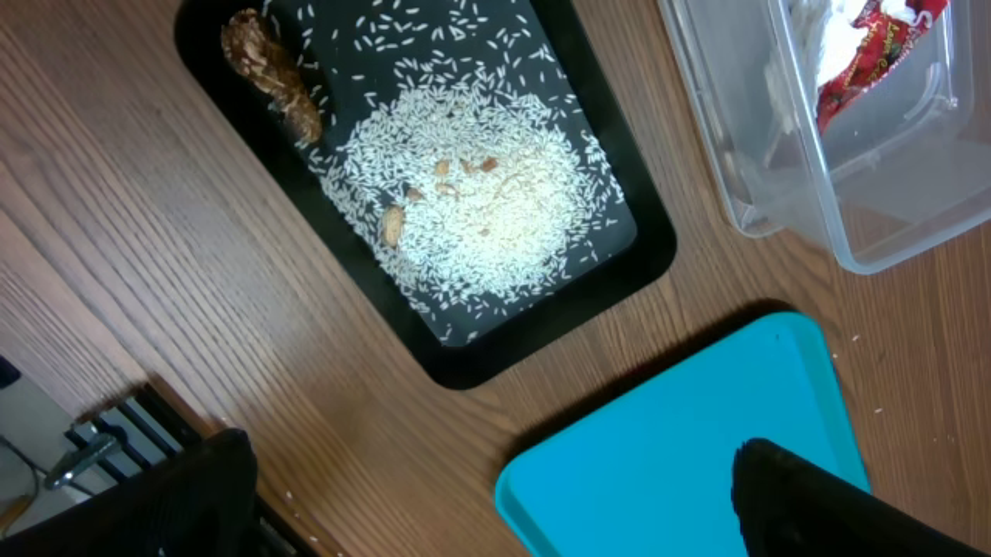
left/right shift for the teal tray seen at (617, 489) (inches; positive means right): +4
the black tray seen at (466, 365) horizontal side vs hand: left
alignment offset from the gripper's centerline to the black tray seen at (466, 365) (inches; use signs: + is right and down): -1, +6
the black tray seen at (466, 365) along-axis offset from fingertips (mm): 229
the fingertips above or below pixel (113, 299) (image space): below
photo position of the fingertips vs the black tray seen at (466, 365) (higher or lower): lower
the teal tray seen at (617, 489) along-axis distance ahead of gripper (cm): 25
